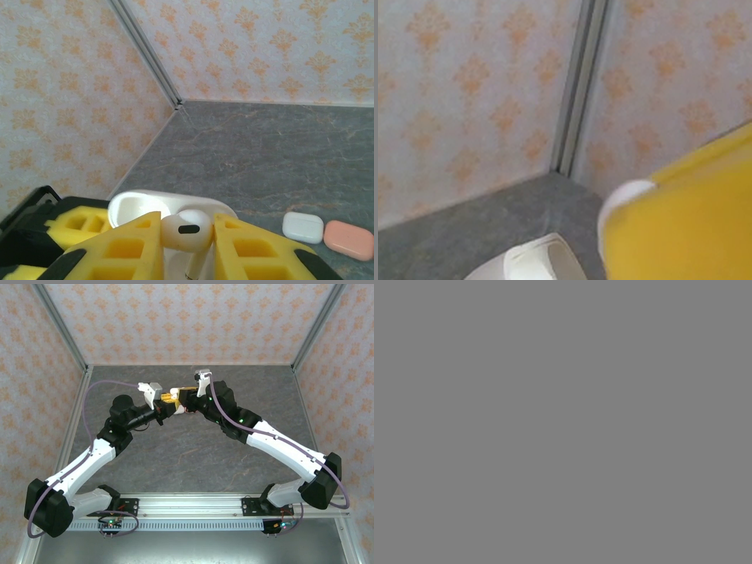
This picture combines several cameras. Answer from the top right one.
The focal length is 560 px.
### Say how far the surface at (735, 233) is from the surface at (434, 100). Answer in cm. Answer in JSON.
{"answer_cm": 65.9}

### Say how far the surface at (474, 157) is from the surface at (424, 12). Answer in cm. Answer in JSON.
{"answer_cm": 21.8}

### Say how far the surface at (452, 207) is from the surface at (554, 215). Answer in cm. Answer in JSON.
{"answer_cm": 13.4}

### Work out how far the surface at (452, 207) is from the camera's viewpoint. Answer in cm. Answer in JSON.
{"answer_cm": 74.7}

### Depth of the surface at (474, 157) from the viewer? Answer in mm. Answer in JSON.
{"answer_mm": 796}

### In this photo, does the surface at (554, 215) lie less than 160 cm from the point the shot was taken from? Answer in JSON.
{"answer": true}

